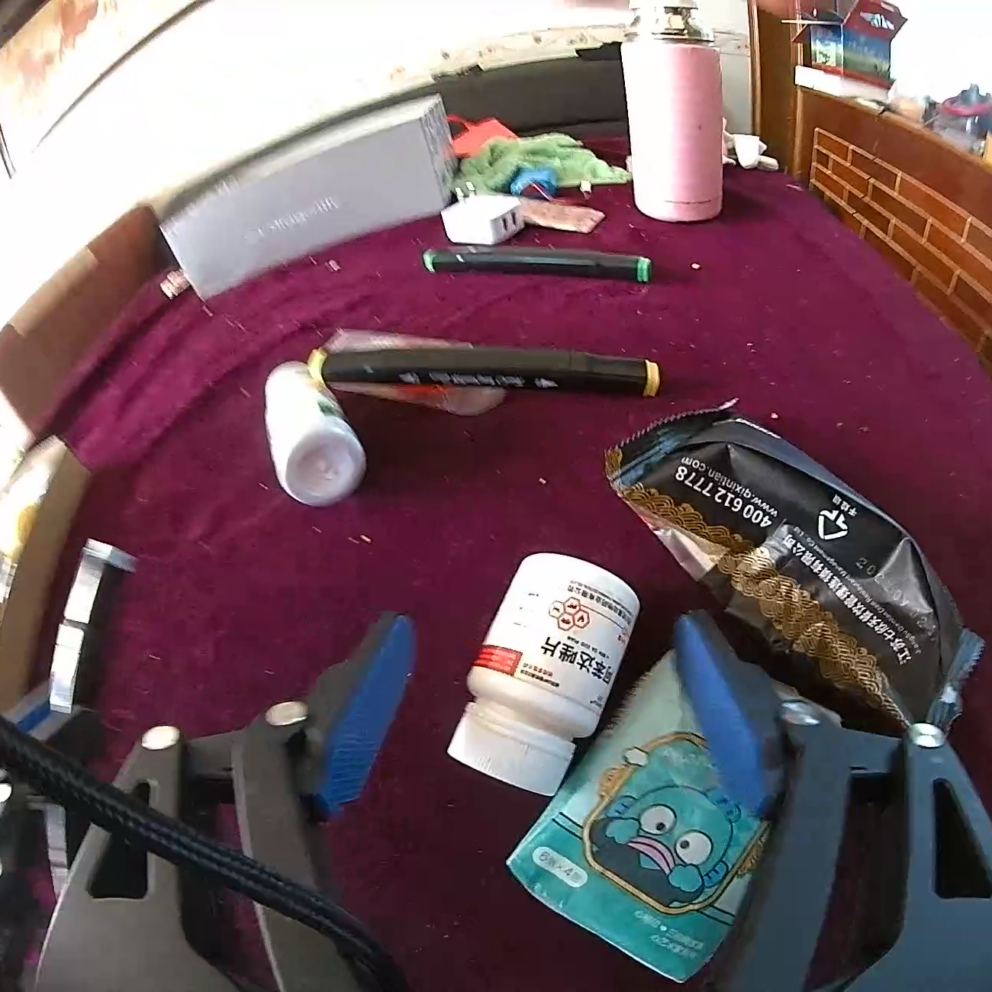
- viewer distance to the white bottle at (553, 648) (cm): 10.3
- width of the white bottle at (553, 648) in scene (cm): 3.2
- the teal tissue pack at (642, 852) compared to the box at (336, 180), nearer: teal tissue pack
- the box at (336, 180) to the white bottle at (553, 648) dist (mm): 408
